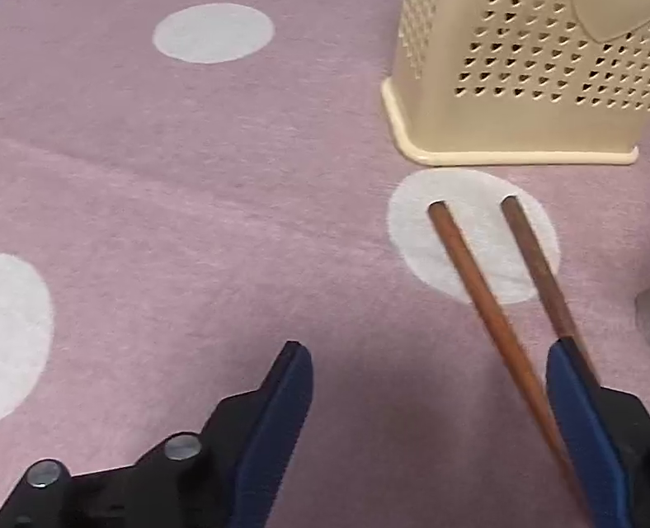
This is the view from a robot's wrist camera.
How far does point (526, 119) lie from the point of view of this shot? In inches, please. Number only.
7.8
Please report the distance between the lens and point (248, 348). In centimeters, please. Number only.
16.1
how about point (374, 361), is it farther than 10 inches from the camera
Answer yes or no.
No.
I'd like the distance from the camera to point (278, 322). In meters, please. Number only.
0.167
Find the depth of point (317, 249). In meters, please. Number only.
0.184
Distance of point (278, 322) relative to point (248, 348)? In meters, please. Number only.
0.013
